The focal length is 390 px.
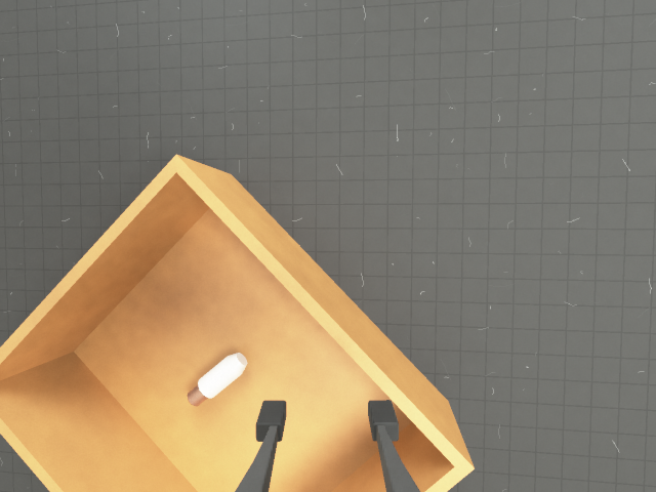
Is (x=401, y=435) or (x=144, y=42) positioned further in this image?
(x=144, y=42)

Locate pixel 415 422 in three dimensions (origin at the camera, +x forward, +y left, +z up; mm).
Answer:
(184, -41, -84)

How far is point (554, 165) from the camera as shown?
238 mm

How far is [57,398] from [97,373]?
3.5cm

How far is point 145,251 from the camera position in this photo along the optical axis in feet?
0.792

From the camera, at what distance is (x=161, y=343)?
0.275m

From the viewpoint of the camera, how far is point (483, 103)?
242mm

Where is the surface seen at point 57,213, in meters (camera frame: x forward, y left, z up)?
(0.285, 0.198, 0.024)

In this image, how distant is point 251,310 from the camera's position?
265mm

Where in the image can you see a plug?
(217, 378)

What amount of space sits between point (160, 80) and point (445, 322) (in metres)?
0.253

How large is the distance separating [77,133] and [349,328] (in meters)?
0.242

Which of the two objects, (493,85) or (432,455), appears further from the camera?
(493,85)

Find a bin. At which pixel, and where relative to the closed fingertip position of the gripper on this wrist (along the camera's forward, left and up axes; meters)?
(180, 321), offset (0.124, 0.103, 0.009)

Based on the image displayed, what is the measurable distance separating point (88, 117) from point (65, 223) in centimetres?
7.9

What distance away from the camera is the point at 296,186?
26.0 centimetres

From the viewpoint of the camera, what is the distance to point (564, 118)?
0.775 feet

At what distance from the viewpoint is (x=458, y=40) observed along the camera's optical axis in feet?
0.796

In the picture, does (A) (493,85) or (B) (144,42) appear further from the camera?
(B) (144,42)
